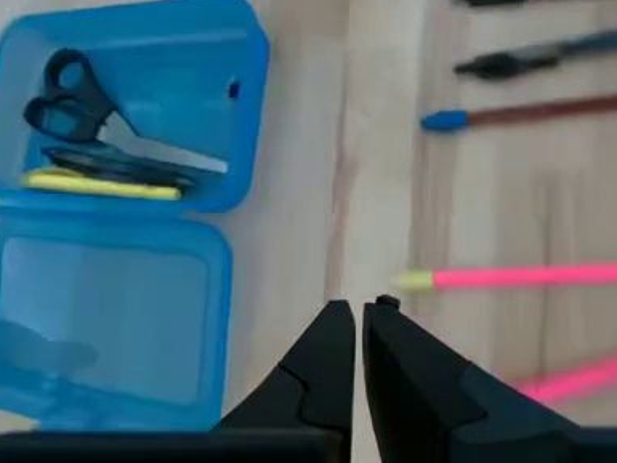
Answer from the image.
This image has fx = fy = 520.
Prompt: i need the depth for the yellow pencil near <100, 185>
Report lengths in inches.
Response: 14.2 in.

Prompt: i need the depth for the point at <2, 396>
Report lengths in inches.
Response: 14.3 in.

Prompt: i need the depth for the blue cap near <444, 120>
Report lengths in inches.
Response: 11.8 in.

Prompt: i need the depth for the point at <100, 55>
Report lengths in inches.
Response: 15.1 in.

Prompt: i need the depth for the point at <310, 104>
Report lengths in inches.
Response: 13.2 in.

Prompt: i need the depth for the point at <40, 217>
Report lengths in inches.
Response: 14.3 in.

